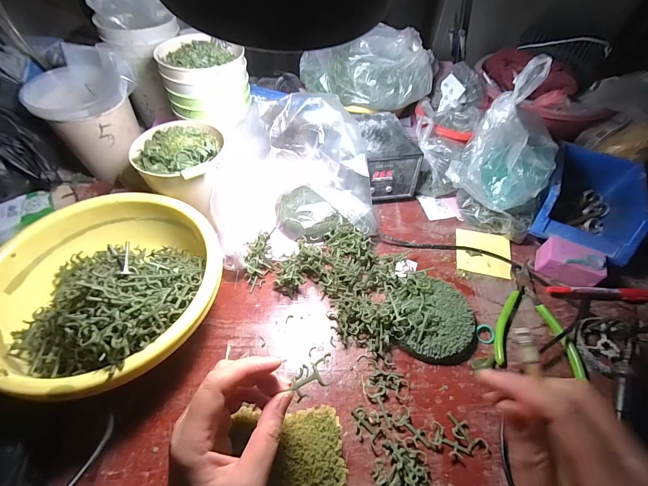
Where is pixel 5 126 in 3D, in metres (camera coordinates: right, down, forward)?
(-0.433, -0.158, 0.413)

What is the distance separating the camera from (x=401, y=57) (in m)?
0.501

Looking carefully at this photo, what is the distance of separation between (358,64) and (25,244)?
514 millimetres

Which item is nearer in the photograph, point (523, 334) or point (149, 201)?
point (523, 334)

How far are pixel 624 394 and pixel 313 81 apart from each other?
0.608m

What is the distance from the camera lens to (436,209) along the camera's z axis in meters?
0.501

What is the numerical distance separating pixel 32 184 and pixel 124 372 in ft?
1.255

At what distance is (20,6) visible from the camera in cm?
71.3

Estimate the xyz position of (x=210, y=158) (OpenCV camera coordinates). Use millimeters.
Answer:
(-140, -104, 374)

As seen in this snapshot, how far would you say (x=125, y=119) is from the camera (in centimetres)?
46.4

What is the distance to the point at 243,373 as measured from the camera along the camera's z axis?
0.215 m

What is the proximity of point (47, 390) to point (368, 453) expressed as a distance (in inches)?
11.21

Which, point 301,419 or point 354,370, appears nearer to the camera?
point 301,419

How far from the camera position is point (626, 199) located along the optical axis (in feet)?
1.500

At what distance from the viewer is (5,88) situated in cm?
41.5

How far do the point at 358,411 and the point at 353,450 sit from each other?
35mm

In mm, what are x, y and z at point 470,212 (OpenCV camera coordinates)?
(228, -48, 472)

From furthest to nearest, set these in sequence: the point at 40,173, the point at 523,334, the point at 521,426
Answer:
the point at 40,173
the point at 523,334
the point at 521,426

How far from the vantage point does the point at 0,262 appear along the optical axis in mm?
317

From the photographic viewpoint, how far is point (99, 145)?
45.6cm

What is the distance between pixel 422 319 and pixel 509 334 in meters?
0.120

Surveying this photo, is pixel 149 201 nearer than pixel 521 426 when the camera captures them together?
No

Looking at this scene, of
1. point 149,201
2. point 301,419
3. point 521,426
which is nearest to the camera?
point 521,426
